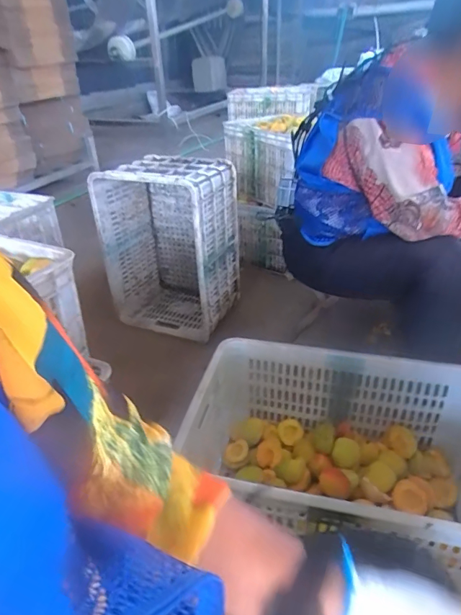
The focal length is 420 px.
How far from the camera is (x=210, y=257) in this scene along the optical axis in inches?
49.10

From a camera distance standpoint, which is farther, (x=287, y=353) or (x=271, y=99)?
(x=271, y=99)

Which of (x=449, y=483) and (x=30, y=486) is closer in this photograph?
(x=30, y=486)

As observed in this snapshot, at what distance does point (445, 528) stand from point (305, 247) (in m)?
0.71

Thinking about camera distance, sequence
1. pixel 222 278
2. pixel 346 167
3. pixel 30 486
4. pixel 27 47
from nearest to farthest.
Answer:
1. pixel 30 486
2. pixel 346 167
3. pixel 222 278
4. pixel 27 47

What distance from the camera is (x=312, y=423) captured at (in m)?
0.95

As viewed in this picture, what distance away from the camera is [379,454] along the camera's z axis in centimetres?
87.7

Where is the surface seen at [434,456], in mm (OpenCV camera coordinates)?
(416, 304, 851)

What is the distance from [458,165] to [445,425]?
715 millimetres

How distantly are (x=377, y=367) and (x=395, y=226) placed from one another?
0.29 m

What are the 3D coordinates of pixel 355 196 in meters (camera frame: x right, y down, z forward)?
(0.281, -0.251, 0.942)

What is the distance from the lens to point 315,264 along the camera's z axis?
1.11 meters

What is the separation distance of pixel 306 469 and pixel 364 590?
61.6 centimetres

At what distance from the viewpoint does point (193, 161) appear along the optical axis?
125.0cm

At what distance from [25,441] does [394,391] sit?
78.5 centimetres

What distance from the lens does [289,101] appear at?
2466 mm

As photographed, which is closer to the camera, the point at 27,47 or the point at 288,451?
the point at 288,451

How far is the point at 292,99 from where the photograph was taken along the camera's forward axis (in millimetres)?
2487

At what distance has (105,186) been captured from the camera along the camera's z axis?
121.5 cm

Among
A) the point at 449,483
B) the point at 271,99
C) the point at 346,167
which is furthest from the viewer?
the point at 271,99

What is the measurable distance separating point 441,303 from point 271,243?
788 millimetres

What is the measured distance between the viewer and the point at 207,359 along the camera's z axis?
51.29 inches

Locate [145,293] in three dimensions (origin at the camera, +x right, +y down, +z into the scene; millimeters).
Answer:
(-311, -52, 1535)
